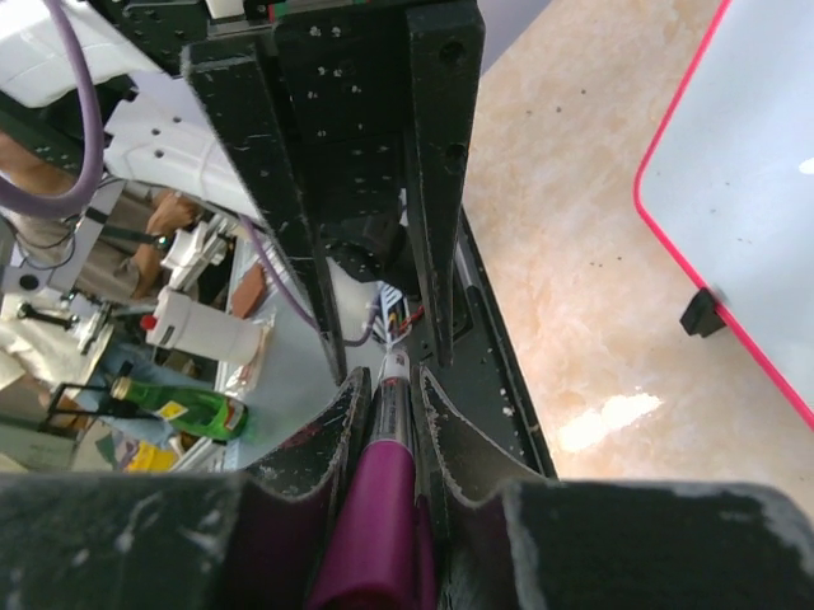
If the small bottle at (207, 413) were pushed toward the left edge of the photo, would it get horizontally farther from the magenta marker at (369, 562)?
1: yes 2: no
1
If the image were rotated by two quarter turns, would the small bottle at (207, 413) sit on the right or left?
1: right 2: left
1
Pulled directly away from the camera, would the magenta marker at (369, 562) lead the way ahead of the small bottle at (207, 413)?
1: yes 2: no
2
